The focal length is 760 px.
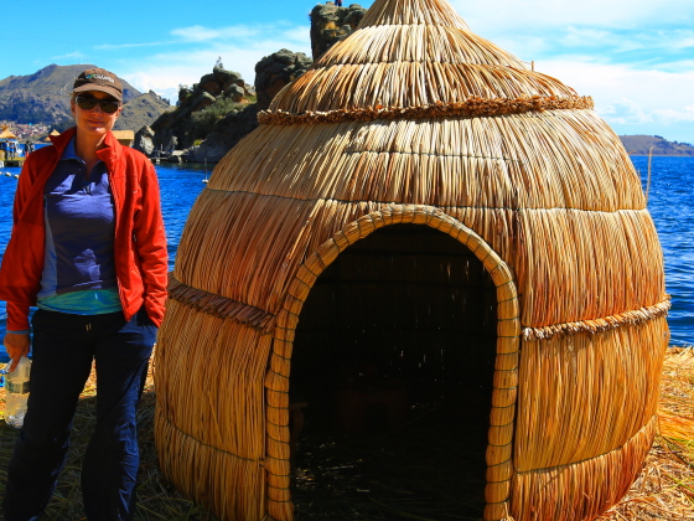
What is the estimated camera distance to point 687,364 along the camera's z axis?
7.73 meters

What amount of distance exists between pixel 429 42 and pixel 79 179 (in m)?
2.28

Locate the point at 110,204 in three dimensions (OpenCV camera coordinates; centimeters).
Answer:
(-111, -27, 350)

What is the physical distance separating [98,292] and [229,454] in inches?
48.3

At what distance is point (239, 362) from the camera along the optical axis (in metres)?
3.96

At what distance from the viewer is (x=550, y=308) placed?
12.9 ft

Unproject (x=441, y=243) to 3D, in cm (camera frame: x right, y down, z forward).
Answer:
(86, -16, 715)

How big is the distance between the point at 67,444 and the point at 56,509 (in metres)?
0.64

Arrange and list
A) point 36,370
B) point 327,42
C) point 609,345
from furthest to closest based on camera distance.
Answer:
1. point 327,42
2. point 609,345
3. point 36,370

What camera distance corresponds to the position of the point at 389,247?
7.29m

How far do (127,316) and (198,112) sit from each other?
77.4 meters

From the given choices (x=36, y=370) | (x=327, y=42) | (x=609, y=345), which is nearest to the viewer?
(x=36, y=370)

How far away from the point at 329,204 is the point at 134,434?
152 cm

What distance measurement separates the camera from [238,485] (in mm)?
4063

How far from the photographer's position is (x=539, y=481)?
4.05 m

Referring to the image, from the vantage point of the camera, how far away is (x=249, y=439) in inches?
157

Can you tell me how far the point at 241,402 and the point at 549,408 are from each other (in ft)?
5.17

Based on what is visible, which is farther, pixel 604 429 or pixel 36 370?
pixel 604 429

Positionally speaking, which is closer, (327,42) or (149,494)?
(149,494)

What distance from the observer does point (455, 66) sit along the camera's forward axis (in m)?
4.44

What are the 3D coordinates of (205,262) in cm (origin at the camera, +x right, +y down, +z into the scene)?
(-84, 1, 443)

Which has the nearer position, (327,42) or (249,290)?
(249,290)

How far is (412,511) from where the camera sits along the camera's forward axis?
4.70 meters
